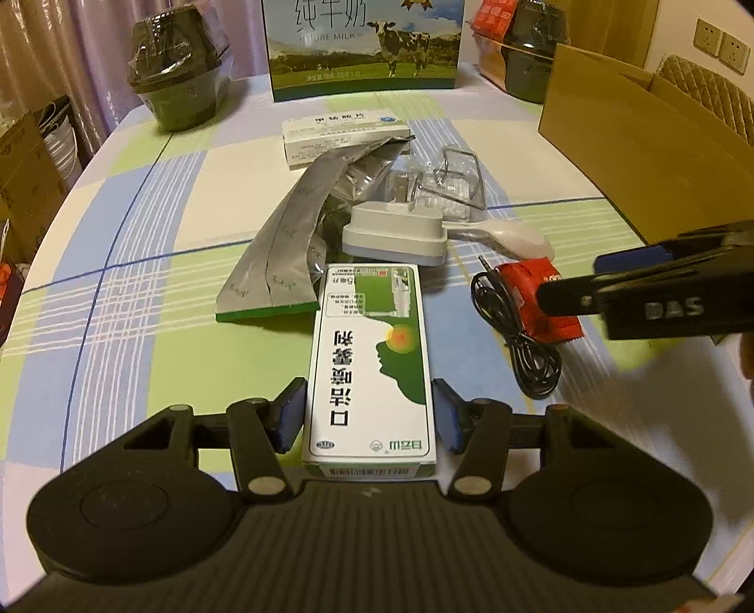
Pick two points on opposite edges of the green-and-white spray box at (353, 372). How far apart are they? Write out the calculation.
True size ≈ 5.2 cm
Edges: (309, 372), (430, 372)
Apparent size = 430 − 309 = 121 px
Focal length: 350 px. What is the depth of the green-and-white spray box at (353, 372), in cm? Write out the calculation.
Depth = focal length × true size / apparent size = 350 × 5.2 / 121 = 15.0 cm
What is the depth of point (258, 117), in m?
0.39
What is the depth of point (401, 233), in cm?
19.7
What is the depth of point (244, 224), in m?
0.26
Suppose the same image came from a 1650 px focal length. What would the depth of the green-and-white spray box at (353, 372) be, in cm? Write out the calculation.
Depth = focal length × true size / apparent size = 1650 × 5.2 / 121 = 70.9 cm
